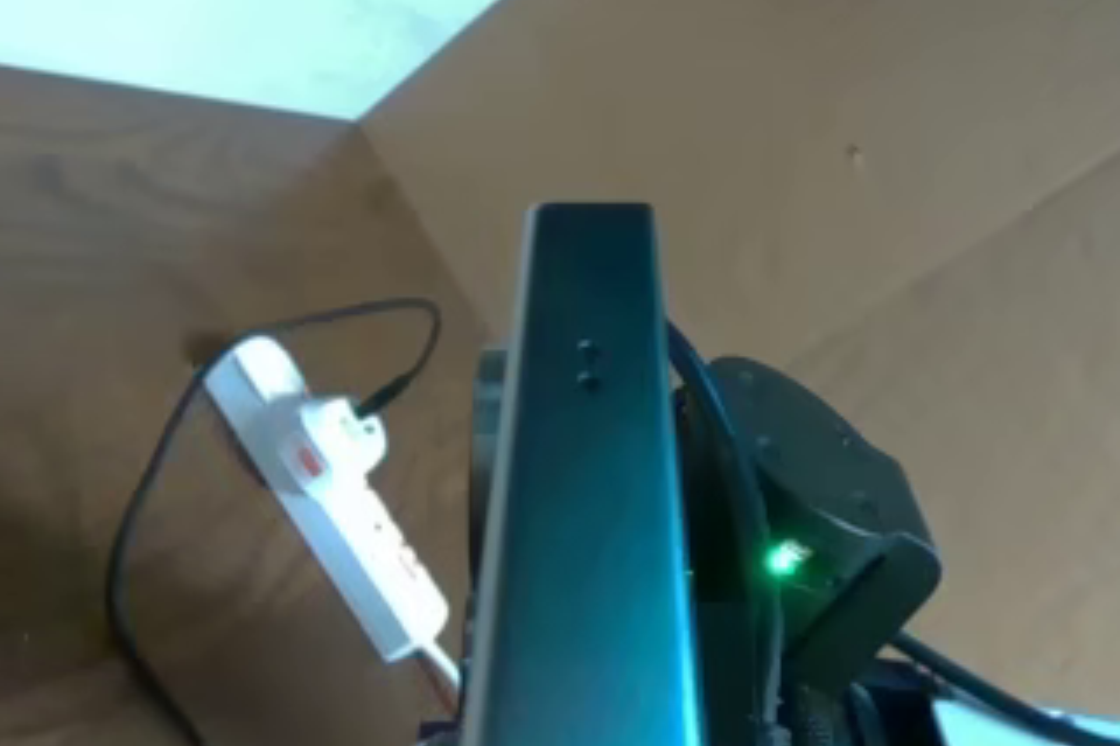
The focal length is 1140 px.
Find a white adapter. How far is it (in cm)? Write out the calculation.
Pixel: (316, 446)
Edge pixels: (249, 341), (440, 630)
Size in the image = √((440 − 249)² + (630 − 341)²) = 346 px
True size ≈ 20.5 cm
Depth = focal length × true size / size in the image = 1140 × 20.5 / 346 = 67.5 cm
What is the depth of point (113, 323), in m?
0.622
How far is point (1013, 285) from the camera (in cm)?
95.5
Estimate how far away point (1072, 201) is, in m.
0.932
